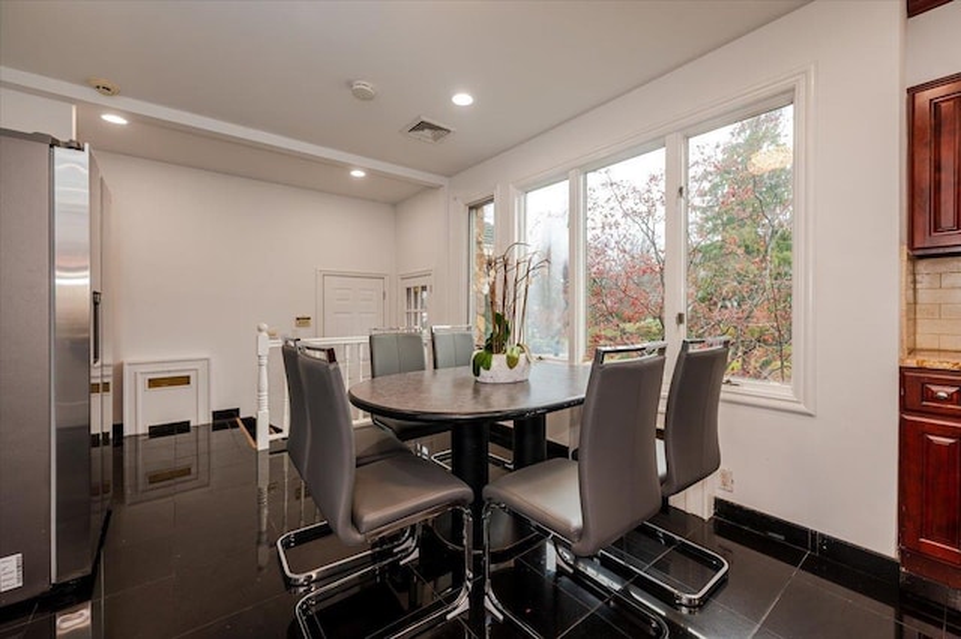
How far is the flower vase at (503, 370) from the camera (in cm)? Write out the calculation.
Edges: (480, 370), (530, 370)
Physical size ≈ 27.9 cm
Apparent size = 530 - 480 = 50 px
Focal length ≈ 410 px
Depth = focal length * physical size / apparent size = 410 * 27.9 / 50 = 228.8 cm
